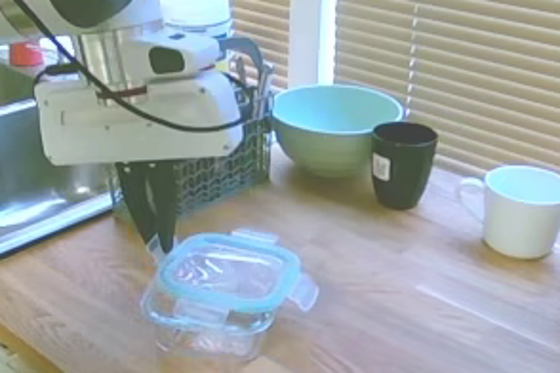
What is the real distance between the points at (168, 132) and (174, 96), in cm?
3.5
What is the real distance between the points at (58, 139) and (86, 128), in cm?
3.6
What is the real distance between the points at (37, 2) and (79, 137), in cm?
18.9
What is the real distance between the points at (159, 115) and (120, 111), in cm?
3.9
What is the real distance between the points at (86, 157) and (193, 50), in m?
0.162
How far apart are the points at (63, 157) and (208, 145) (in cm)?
15.7
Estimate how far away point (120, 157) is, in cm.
71.1
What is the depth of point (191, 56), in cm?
63.3
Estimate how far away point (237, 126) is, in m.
0.681
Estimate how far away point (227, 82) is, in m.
0.678
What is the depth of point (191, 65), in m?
0.635
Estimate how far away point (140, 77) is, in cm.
64.9
